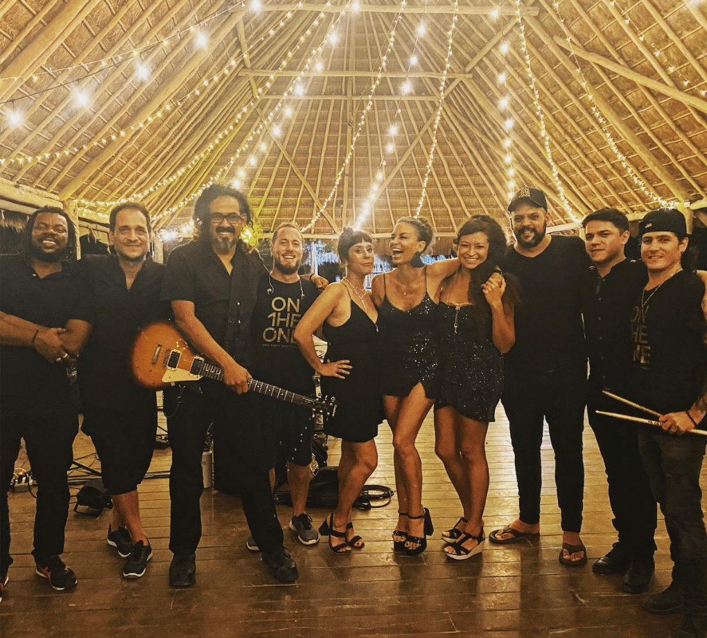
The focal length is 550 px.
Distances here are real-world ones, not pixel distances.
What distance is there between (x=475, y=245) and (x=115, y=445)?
193 centimetres

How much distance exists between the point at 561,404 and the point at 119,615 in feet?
7.05

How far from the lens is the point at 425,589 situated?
246 cm

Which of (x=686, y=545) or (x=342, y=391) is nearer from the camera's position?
(x=686, y=545)

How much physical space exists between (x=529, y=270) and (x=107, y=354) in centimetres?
204

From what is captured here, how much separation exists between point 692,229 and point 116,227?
363 inches

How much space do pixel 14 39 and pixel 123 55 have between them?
56.0 inches

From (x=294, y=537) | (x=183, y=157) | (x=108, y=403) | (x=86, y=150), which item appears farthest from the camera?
(x=183, y=157)

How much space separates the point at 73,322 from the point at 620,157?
30.5 feet

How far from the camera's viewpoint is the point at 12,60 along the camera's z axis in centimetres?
527

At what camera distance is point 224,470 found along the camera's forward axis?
257 cm

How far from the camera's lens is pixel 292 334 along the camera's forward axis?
2.80m

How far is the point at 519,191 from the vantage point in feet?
9.45

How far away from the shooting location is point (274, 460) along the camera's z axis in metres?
2.65

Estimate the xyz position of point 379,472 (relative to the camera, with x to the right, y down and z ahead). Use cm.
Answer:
(19, 113, 407)

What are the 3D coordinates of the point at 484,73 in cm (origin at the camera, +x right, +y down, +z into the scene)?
(242, -454, 1027)

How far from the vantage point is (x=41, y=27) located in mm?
5238

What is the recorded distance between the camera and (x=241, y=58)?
8.61m

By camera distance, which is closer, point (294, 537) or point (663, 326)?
point (663, 326)

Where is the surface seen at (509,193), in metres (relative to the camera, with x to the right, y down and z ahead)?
(3.62, -2.90, 12.84)

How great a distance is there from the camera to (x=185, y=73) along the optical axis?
726 cm

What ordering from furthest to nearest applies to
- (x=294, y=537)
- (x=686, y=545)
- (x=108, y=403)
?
(x=294, y=537) → (x=108, y=403) → (x=686, y=545)

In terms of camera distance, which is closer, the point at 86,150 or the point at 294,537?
the point at 294,537
